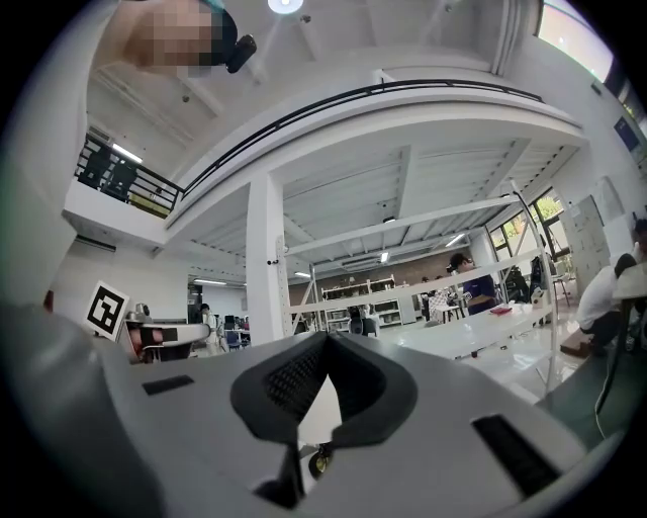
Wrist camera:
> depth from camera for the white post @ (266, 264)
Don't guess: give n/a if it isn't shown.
3.4ft.
